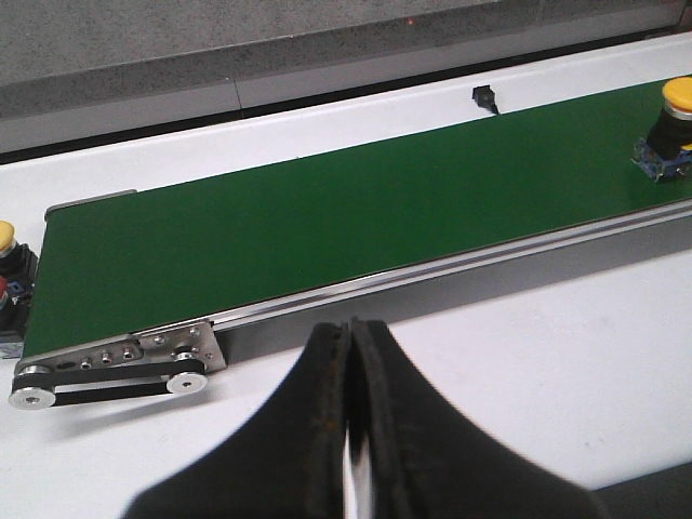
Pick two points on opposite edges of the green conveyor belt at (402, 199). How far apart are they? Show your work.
Real size ≈ 49.4 cm
Edges: (37, 284), (631, 146)
Size in pixels = √((631 − 37)² + (284 − 146)²) = 610 px
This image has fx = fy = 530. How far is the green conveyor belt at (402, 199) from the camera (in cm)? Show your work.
Distance = focal length × real size ÷ size in pixels = 530 × 49.4 ÷ 610 = 42.9 cm
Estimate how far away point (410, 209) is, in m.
0.430
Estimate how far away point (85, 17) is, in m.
0.556
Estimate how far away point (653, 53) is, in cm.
67.4
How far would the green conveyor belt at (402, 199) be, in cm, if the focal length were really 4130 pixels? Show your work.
Distance = focal length × real size ÷ size in pixels = 4130 × 49.4 ÷ 610 = 334.5 cm
